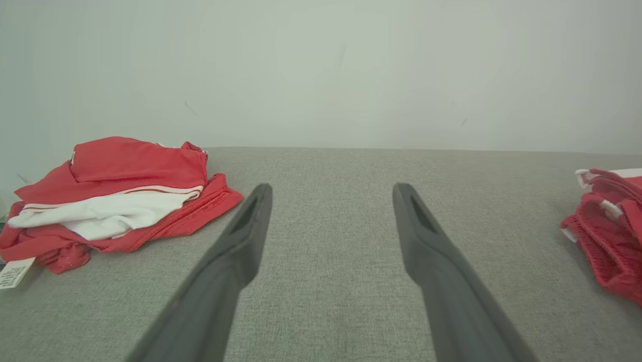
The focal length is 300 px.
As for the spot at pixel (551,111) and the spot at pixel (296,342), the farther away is the spot at pixel (551,111).
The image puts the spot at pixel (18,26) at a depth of 56.9 cm.
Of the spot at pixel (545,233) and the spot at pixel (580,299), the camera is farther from the spot at pixel (545,233).
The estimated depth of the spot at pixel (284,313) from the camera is 22.0 cm.
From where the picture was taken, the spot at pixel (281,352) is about 19.8 cm away.
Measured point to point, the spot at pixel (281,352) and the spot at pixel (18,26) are 79.7 cm apart.
